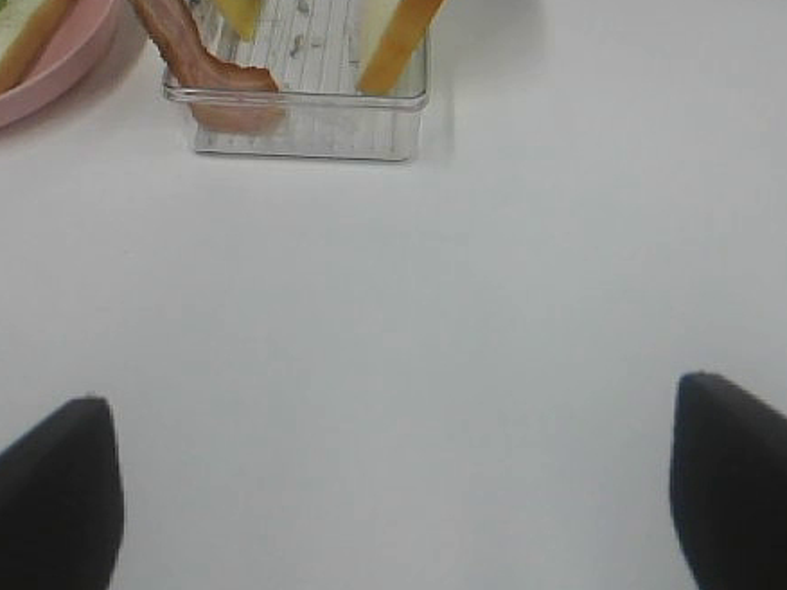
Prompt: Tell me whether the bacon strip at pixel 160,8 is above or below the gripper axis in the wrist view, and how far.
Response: Up by 0.9 centimetres

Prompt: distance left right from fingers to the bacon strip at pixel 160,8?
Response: Left by 10.1 centimetres

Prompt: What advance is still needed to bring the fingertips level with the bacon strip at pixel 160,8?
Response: 34.6 centimetres

